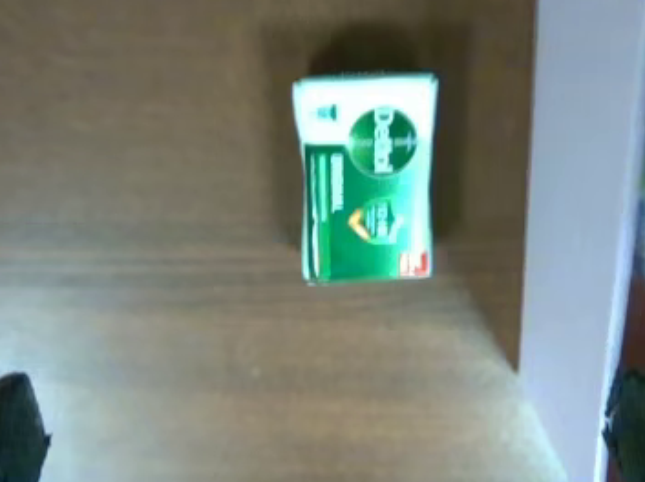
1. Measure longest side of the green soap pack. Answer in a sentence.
I make the green soap pack about 8.5 cm.
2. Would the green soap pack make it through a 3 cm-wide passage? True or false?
false
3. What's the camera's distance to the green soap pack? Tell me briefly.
23.1 cm.
